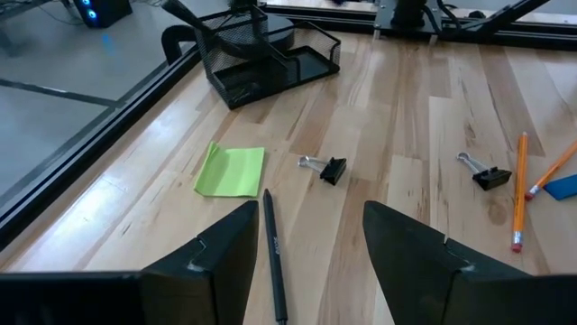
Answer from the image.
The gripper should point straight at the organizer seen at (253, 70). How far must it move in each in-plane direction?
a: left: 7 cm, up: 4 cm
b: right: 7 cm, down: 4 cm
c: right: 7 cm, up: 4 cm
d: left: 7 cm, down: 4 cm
a
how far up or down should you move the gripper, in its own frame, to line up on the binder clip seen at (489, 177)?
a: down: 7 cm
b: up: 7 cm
a
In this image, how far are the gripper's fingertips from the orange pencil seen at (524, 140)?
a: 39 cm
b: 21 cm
a
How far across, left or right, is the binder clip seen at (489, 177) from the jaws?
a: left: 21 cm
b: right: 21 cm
b
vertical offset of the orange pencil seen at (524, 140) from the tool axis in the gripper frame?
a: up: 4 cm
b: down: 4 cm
b
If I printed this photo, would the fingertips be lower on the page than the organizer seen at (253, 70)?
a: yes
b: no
a
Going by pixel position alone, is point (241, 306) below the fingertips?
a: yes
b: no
a
